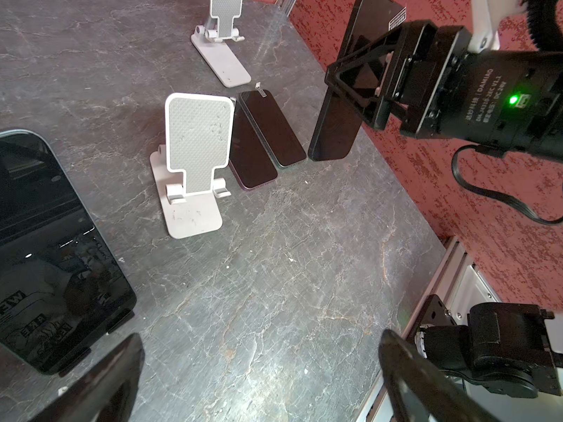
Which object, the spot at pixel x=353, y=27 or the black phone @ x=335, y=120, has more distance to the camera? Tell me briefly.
The black phone @ x=335, y=120 is further.
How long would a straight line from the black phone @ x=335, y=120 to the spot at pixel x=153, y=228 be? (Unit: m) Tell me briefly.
Looks like 0.230 m.
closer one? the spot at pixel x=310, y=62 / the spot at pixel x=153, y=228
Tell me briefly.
It's the spot at pixel x=153, y=228.
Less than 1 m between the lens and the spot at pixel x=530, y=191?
yep
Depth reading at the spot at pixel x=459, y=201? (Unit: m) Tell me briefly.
0.585 m or so.
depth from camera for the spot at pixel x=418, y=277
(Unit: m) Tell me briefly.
Roughly 0.477 m from the viewpoint.
